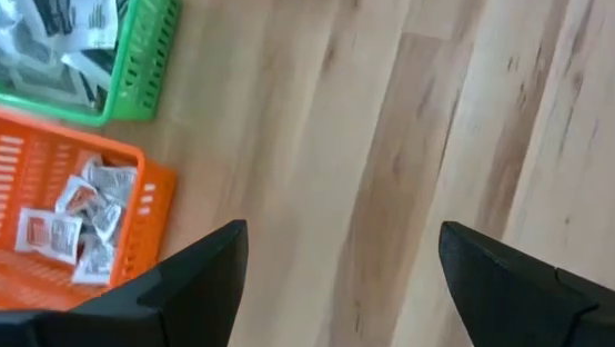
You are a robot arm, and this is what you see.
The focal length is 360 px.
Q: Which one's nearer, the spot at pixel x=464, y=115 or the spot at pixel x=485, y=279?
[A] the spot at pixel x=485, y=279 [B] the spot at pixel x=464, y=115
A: A
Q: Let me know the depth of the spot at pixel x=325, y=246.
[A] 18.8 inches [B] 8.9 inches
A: B
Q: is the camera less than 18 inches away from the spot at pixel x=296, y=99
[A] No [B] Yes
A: B
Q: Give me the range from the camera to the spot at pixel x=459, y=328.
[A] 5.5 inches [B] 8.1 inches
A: B
